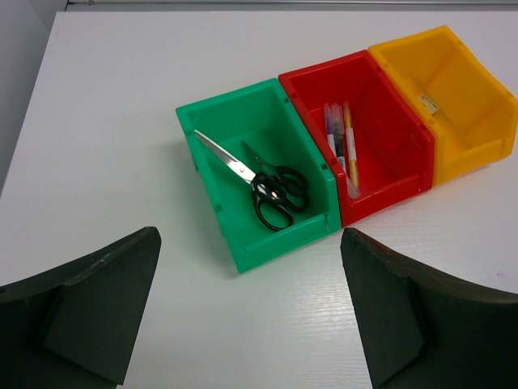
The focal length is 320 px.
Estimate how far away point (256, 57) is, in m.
0.46
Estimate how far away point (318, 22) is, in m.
0.49
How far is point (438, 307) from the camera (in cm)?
6.9
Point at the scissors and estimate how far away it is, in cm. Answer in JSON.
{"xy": [267, 188], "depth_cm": 34.5}
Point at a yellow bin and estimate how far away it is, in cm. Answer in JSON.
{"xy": [466, 109], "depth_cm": 39.1}
